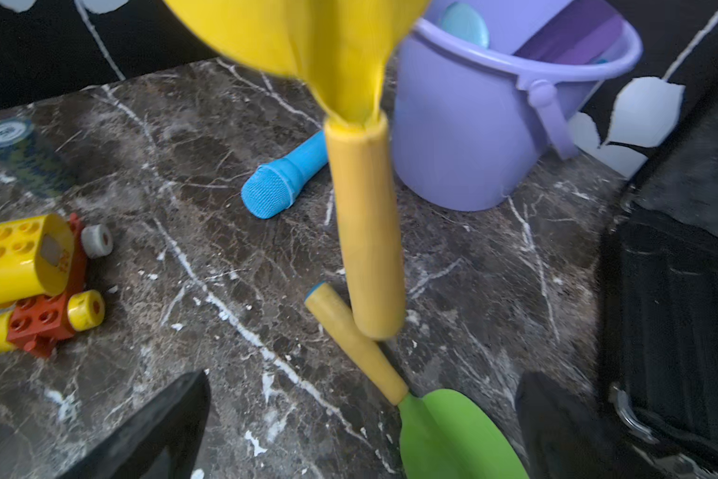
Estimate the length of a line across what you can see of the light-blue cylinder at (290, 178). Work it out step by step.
Actual size ≈ 3.9 cm
Edge pixels: (279, 159), (299, 194)
Apparent size = √((299 − 279)² + (194 − 159)²) = 40 px
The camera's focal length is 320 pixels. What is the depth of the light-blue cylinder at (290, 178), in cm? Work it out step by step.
Distance = focal length × actual size ÷ apparent size = 320 × 3.9 ÷ 40 = 31.2 cm
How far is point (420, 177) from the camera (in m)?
0.337
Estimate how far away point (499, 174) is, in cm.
30.5
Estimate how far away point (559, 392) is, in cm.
8.0
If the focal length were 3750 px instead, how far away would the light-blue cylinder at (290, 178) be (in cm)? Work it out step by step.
Distance = focal length × actual size ÷ apparent size = 3750 × 3.9 ÷ 40 = 365.6 cm
